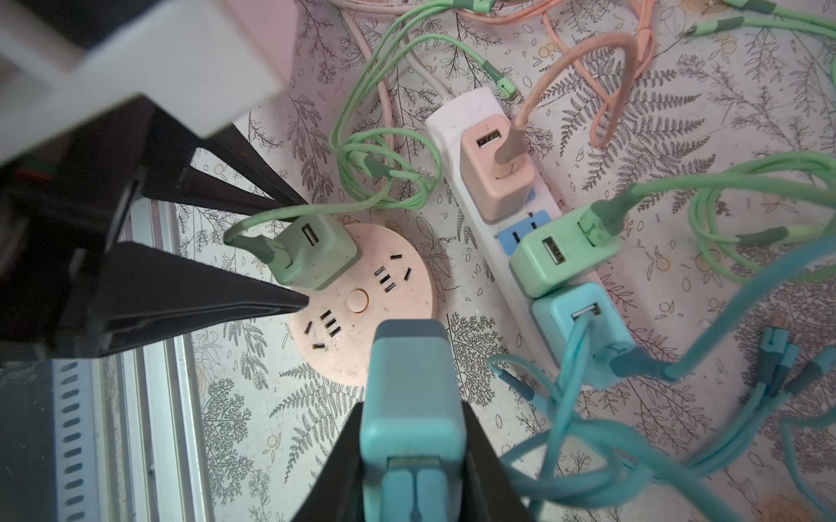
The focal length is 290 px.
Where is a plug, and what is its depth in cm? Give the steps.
Pixel: (555, 252)
Endpoints: (549, 223), (576, 275)
Apparent size = √((576 - 549)² + (275 - 223)²) = 59 px
Physical size ≈ 2.5 cm
Depth = focal length · physical size / apparent size = 290 · 2.5 / 59 = 12.3 cm
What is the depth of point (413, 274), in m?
0.191
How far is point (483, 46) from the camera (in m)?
0.242
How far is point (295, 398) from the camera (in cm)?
22.0
